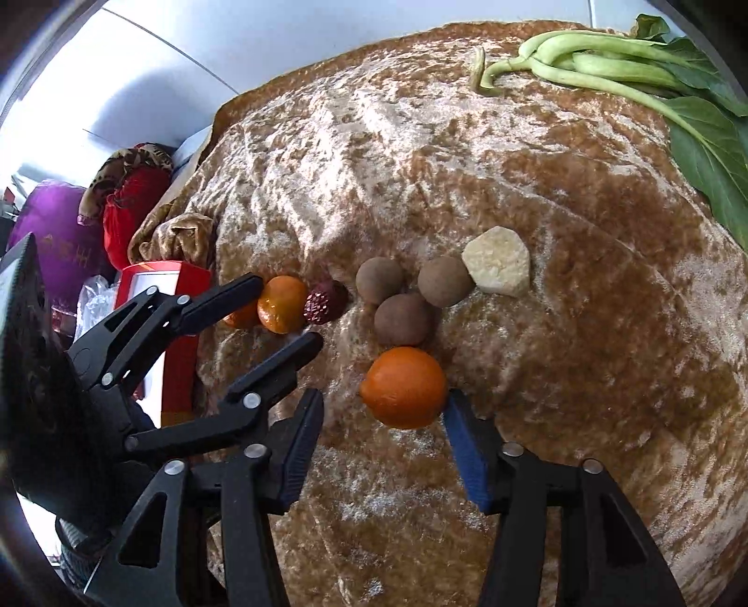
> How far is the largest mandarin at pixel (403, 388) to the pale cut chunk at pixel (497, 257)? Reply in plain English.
6.2 cm or so.
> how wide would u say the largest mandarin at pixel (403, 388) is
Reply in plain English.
I'd say 3.4 cm.
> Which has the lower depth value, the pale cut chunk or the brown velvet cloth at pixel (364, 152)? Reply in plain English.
The closer one is the pale cut chunk.
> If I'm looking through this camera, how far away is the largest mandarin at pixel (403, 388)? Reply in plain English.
Roughly 10.7 cm.
